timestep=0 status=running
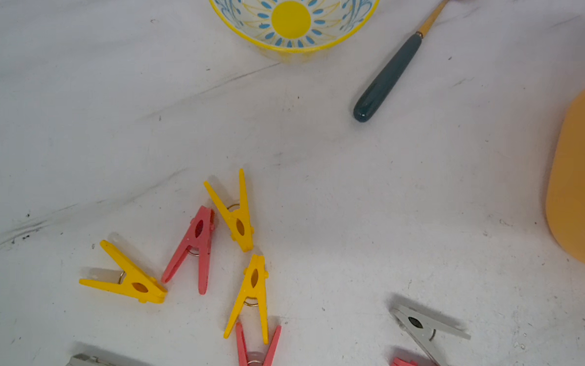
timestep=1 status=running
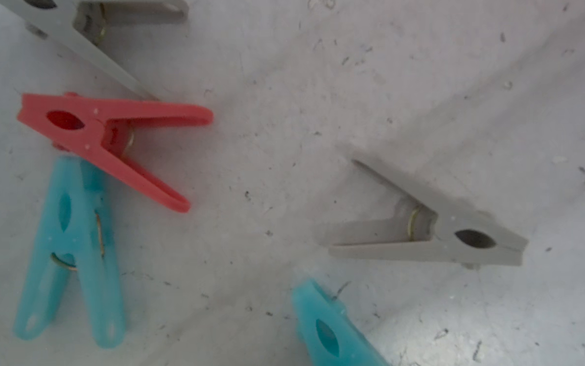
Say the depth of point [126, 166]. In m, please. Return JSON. {"result_m": 0.094}
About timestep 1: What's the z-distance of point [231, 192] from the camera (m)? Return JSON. {"result_m": 0.103}
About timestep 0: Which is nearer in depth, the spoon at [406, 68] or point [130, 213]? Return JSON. {"result": "point [130, 213]"}
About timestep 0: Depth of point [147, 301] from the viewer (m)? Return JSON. {"result_m": 0.211}
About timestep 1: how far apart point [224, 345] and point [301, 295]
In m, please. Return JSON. {"result_m": 0.030}
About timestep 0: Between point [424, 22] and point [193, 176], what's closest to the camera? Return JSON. {"result": "point [193, 176]"}
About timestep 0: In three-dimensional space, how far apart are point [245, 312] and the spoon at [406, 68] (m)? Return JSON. {"result_m": 0.218}
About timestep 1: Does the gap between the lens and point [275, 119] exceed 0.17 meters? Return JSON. {"result": false}
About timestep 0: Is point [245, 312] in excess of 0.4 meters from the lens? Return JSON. {"result": false}
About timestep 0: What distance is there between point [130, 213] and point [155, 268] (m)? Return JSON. {"result_m": 0.041}
